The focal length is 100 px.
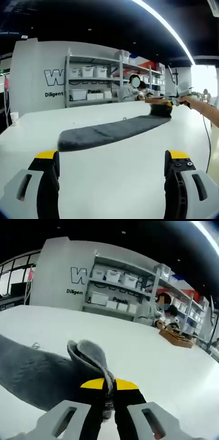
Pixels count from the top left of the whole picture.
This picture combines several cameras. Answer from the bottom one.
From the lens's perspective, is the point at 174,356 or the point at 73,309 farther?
the point at 73,309

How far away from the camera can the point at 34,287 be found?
76.86 inches

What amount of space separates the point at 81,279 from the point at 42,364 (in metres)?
2.567

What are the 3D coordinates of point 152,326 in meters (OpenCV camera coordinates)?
(0.562, -0.061, 1.190)

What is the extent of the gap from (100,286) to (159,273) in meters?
1.583

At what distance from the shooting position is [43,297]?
2168 millimetres

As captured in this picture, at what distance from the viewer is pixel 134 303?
8.678 feet

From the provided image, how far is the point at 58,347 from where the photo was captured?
304mm

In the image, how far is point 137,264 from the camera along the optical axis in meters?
2.252

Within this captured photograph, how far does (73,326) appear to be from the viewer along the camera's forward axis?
519 mm

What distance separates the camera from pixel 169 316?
1492 millimetres

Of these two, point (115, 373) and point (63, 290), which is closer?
point (115, 373)

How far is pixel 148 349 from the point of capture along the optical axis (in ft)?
1.539

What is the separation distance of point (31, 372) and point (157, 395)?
1.096 feet

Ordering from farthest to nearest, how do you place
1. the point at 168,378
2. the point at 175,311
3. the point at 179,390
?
the point at 175,311 → the point at 168,378 → the point at 179,390

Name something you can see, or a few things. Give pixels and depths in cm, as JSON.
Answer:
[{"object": "towel", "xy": [37, 373], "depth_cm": 16.3}]

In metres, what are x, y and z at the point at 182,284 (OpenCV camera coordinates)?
(2.808, -1.819, 2.614)

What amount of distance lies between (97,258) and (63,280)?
1.099 meters
